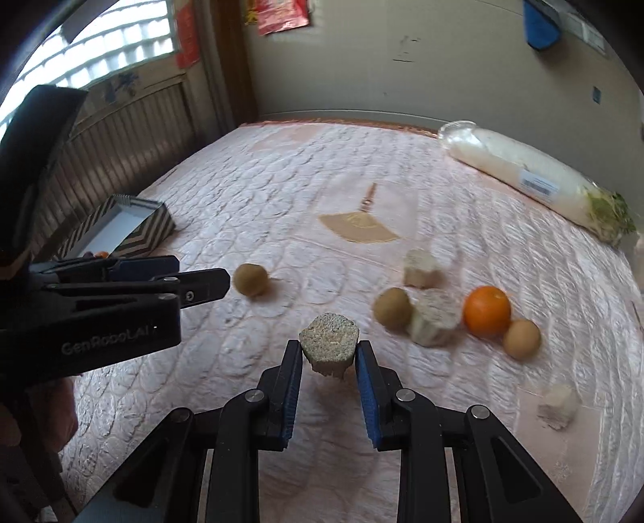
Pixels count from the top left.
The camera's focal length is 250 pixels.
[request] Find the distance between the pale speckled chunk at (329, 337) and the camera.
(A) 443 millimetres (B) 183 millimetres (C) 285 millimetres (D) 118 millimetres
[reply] D
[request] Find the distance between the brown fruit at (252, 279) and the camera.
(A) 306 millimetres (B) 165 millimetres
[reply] B
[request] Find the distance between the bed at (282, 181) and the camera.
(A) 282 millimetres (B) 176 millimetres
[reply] A
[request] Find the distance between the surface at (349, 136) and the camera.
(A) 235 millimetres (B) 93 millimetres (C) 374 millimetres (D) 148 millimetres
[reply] C
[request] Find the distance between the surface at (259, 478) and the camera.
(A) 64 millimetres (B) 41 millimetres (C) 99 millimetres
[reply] C
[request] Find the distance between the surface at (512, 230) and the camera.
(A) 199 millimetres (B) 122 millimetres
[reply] A
